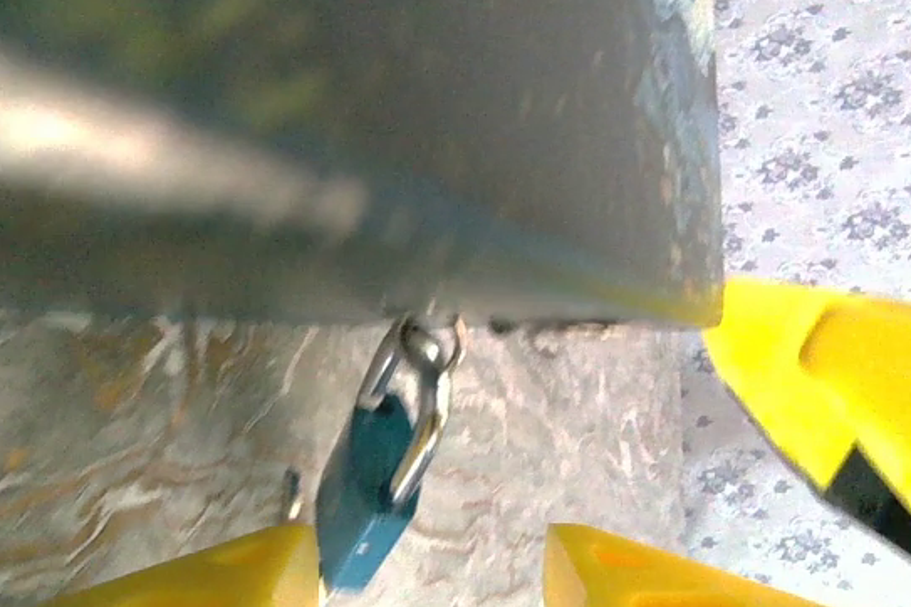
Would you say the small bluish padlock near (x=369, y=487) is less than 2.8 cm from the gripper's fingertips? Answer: yes
